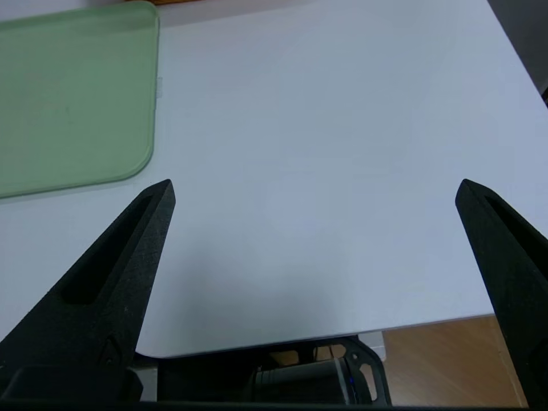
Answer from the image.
Is the spot at pixel x=261, y=68 nearer to the camera than the spot at pixel x=431, y=315, or the other way round? Answer in a sentence. -> Weighing the spot at pixel x=431, y=315 against the spot at pixel x=261, y=68 for camera distance, the nearer is the spot at pixel x=431, y=315.
From the spot at pixel x=331, y=56, how far is the spot at pixel x=431, y=315, in cm? Answer in a sentence. -> In the real scene, the spot at pixel x=331, y=56 and the spot at pixel x=431, y=315 are separated by 29.3 cm, point to point.
Does the spot at pixel x=458, y=233 lie beyond 40 cm of the camera? Write 1 for yes and 0 for no. -> 0
Does the spot at pixel x=331, y=56 appear closer to the camera than the spot at pixel x=283, y=200 in this picture? Write 1 for yes and 0 for no. -> 0
At what distance from the camera does the spot at pixel x=256, y=185 appear, in cm? Answer in a sentence. -> Measured from the camera, the spot at pixel x=256, y=185 is 35.3 cm away.
Estimate the distance between the camera and the spot at pixel x=539, y=192. Report lengths in cm. Answer in a sentence. -> The photo places the spot at pixel x=539, y=192 at a depth of 32.2 cm.
